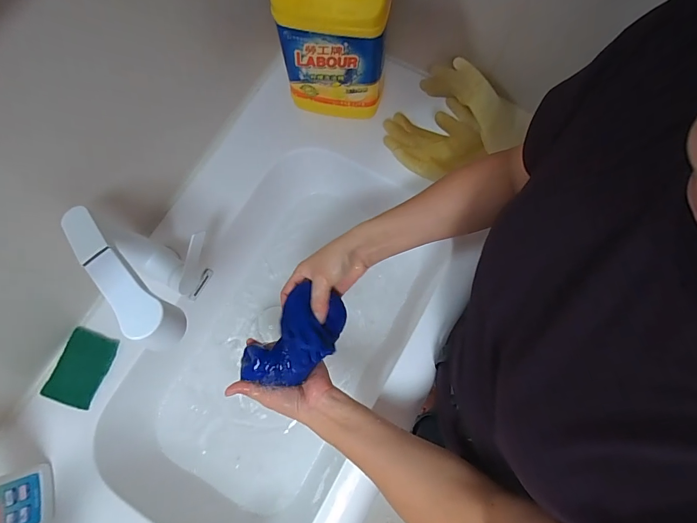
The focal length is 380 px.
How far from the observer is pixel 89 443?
20.64 inches

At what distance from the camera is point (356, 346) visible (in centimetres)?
66.3

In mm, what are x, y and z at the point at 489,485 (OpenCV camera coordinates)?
(142, 225, 385)

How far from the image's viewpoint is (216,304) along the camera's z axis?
0.662m

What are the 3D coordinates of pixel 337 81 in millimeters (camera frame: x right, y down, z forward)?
(-16, -258, 550)

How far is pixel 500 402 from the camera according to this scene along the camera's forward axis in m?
0.302

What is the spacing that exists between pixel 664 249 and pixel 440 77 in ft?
1.599

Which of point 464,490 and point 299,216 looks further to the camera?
point 299,216

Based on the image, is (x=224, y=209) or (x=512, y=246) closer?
(x=512, y=246)

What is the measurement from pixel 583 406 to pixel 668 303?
72mm

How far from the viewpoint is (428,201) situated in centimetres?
48.1

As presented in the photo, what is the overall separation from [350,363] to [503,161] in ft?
1.305

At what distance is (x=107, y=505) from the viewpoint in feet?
1.669

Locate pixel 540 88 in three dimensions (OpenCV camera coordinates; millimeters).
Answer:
(292, -263, 584)

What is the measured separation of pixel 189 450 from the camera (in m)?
0.624

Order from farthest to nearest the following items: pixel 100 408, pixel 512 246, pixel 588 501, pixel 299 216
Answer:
pixel 299 216 → pixel 100 408 → pixel 512 246 → pixel 588 501

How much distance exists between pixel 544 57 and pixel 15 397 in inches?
39.55

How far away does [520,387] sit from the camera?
0.895ft

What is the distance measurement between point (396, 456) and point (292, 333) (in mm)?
179

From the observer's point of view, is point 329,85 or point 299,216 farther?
point 299,216

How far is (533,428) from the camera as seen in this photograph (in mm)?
254

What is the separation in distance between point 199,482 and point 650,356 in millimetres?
643

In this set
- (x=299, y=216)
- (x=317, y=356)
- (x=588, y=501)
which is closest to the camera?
(x=588, y=501)
